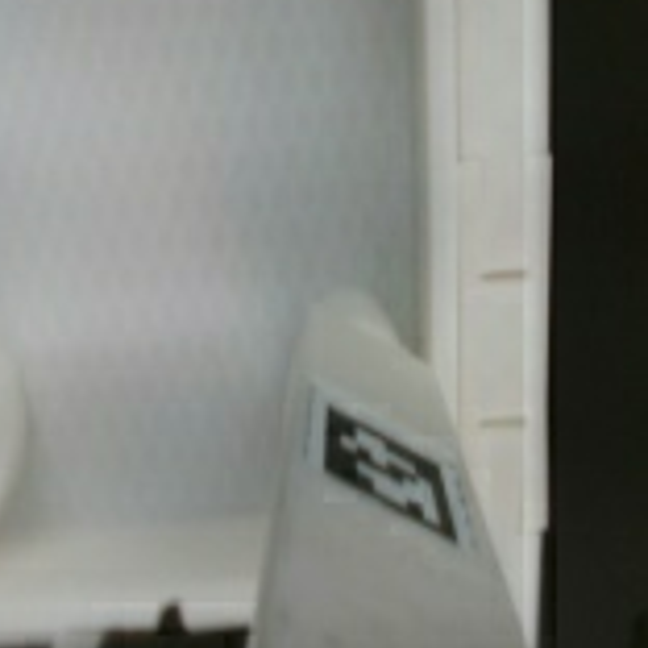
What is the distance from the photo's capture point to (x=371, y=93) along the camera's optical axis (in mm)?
171

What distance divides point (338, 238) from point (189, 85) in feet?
0.145

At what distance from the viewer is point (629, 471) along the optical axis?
0.611 ft

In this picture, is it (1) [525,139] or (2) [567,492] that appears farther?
(2) [567,492]

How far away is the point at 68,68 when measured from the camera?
0.170 m

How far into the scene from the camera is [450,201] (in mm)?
150

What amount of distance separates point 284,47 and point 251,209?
0.025m

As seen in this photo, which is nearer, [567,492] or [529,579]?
[529,579]

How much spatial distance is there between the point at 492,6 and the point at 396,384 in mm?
60

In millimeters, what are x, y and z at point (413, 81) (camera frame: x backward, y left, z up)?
(-170, -23, 36)

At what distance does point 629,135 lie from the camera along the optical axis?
176 mm

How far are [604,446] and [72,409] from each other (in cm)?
14.8

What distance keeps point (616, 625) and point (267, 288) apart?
117 millimetres

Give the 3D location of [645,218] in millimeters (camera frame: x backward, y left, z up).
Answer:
(-178, -90, 17)

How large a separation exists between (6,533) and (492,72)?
5.55 inches

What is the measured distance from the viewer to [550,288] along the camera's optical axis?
18.0 cm

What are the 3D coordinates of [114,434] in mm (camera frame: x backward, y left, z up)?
(-180, 56, -17)

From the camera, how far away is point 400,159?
6.81 inches

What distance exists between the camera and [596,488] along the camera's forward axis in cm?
18.6

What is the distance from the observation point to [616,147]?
0.176m

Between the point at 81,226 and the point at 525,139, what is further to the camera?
the point at 81,226
